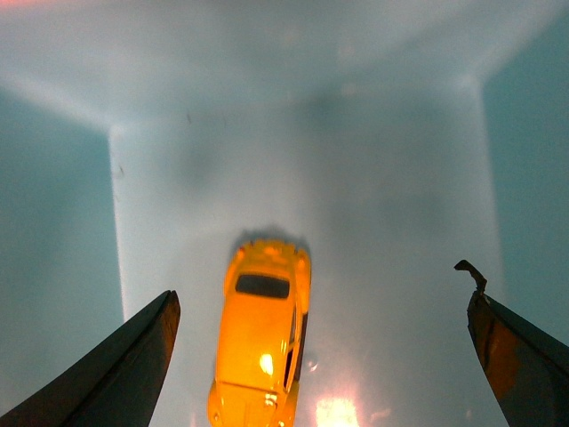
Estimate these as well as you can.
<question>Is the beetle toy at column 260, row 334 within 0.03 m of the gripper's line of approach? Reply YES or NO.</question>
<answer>NO</answer>
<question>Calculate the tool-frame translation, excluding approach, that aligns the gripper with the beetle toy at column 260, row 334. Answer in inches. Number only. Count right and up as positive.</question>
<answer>(-0.8, -2.4)</answer>
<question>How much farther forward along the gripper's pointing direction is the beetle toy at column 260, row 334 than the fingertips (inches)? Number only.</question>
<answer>1.6</answer>
